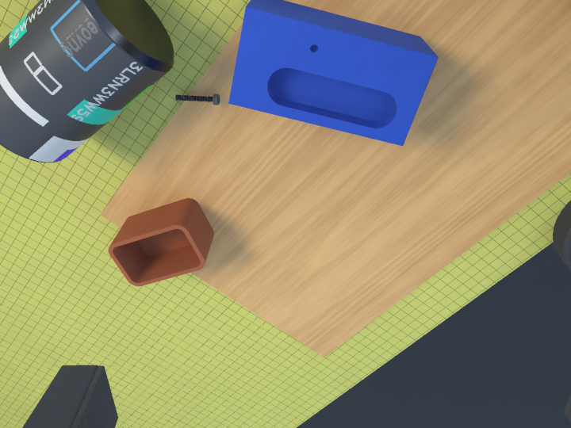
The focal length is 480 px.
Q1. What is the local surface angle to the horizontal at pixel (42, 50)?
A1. 21 degrees

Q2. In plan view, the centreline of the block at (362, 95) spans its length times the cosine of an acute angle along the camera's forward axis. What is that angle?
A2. 82 degrees

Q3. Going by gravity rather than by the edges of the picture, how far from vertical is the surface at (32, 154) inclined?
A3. 54 degrees

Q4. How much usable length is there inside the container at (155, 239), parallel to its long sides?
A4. 2.4 in

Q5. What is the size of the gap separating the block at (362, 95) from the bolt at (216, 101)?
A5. 0.7 in

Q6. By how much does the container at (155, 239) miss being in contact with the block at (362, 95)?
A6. 4.2 in

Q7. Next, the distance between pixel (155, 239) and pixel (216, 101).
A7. 5.4 in

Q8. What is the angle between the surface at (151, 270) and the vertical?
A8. 0 degrees

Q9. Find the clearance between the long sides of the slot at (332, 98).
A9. 0.9 in

